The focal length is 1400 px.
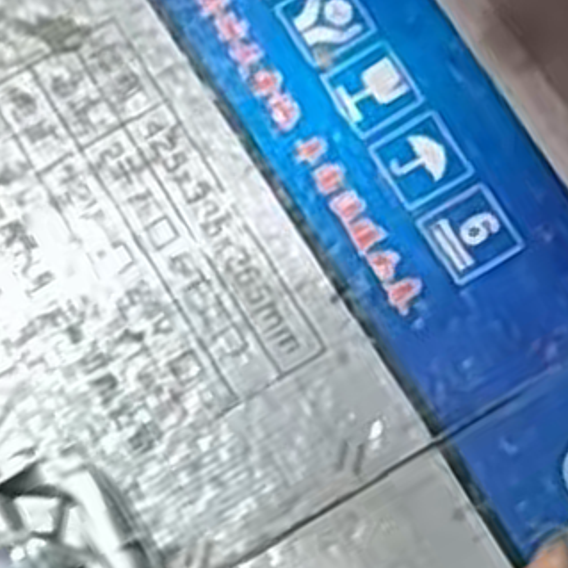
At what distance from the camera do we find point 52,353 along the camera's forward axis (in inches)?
26.38

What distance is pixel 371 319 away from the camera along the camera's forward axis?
68.3cm

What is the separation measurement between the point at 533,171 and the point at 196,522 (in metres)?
0.238

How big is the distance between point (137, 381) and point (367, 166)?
156 millimetres

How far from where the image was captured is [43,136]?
0.702 metres

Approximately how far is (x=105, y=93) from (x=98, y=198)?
0.056m

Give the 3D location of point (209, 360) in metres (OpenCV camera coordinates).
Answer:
(-0.036, 0.037, 0.675)

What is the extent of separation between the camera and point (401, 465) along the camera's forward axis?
0.667 metres

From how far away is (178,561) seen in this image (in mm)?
646

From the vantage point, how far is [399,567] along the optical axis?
0.655 meters

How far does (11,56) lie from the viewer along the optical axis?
71.6 centimetres

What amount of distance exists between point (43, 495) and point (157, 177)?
0.571 feet

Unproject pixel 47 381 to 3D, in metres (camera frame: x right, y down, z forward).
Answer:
(-0.114, 0.047, 0.667)

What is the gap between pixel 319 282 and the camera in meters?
0.688

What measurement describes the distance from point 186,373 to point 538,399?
16.8 cm

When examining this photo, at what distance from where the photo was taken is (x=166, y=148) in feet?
2.315

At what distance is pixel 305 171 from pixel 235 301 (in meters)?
0.076

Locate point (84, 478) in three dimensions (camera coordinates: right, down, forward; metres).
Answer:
(-0.088, 0.086, 0.613)
